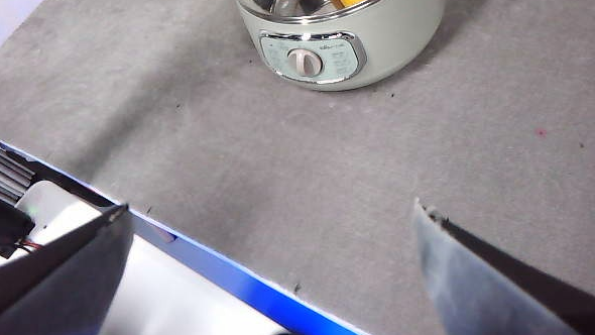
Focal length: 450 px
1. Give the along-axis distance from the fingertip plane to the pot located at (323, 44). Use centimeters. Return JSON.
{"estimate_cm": 35.2}
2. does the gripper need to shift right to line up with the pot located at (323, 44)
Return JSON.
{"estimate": true}
